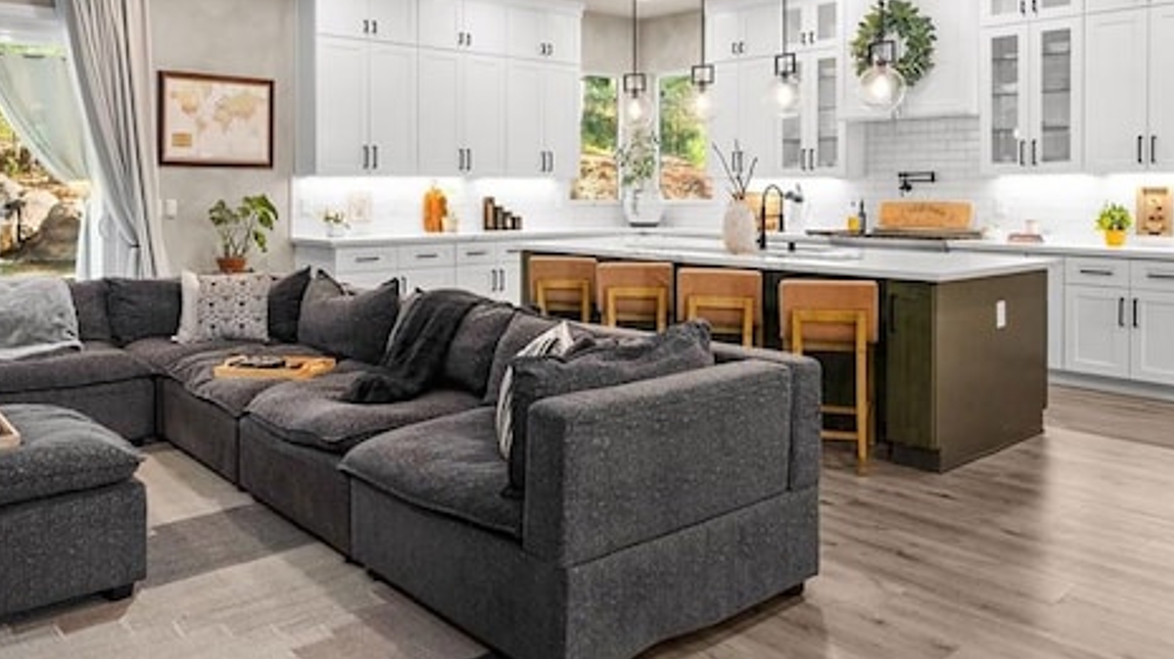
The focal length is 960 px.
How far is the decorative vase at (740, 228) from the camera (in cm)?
562.1
